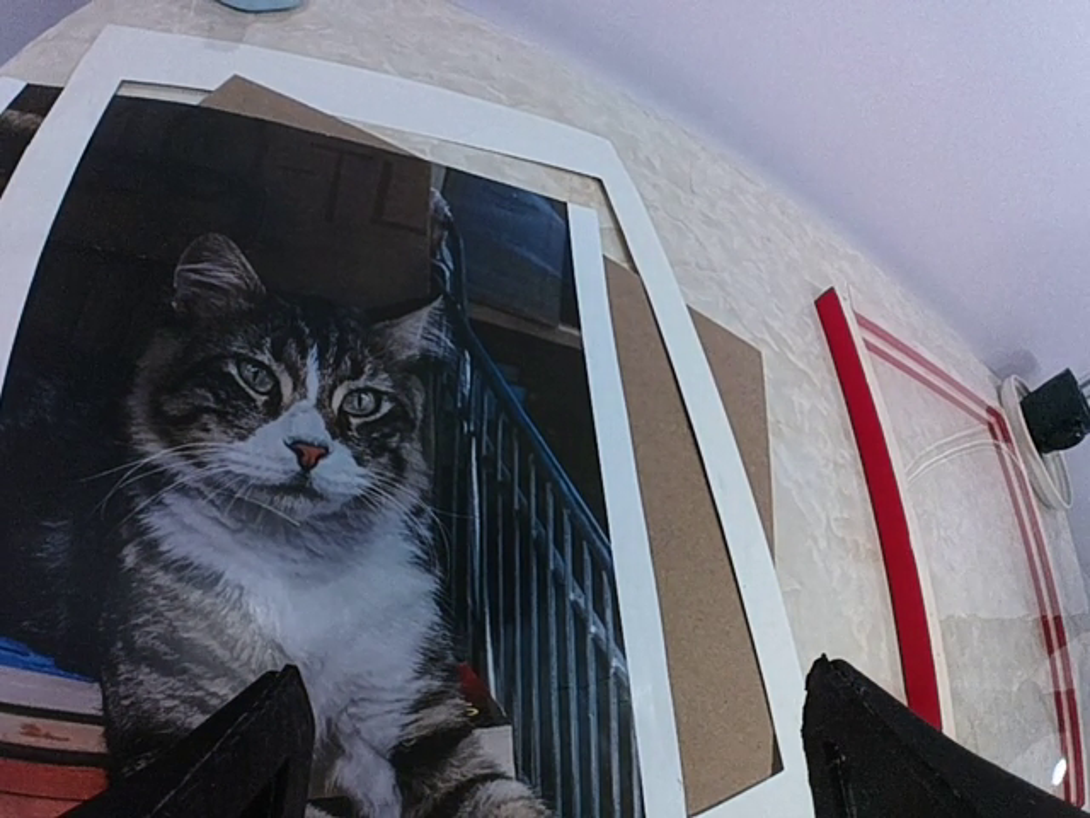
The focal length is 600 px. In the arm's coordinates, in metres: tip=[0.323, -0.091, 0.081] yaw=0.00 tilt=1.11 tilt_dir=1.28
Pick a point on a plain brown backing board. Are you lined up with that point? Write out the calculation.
Plain brown backing board: pixel (721, 706)
Where the gripper would land, going straight down: (424, 724)
Gap right in the image ≈ 0.110 m
Gap up in the image ≈ 0.006 m
Image right, in the arm's axes = (cos(yaw), sin(yaw)) = (cos(0.00), sin(0.00)) = (1.000, 0.000)
Image up, in the arm's axes = (-sin(yaw), cos(yaw)) = (0.000, 1.000)
Move = gap right × image right + gap up × image up = 0.110 × (1.000, 0.000) + 0.006 × (0.000, 1.000) = (0.110, 0.006) m
Goal = tip + move = (0.323, -0.091) + (0.110, 0.006) = (0.433, -0.085) m
Length of the move = √(0.110² + 0.006²) = 0.110 m
Lined up (within 0.02 m)? 0.110 ≥ 0.02, so no
